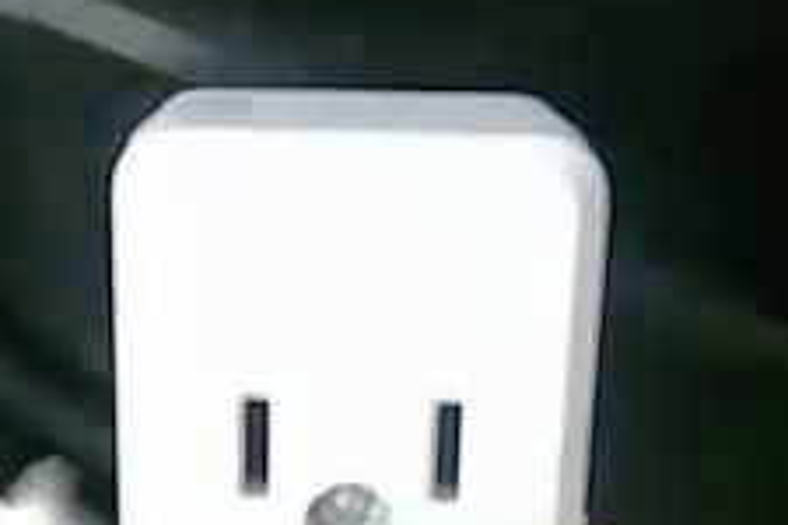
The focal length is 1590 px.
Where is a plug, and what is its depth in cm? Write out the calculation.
Location: (358, 274)
Opposite edges: (120, 500), (583, 500)
Size in pixels = 583 - 120 = 463 px
Actual size: about 3.0 cm
Distance from the camera = focal length * actual size / size in pixels = 1590 * 3.0 / 463 = 10.3 cm
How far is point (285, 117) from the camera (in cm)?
9.8
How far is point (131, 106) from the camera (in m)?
0.144
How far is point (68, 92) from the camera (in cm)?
14.5
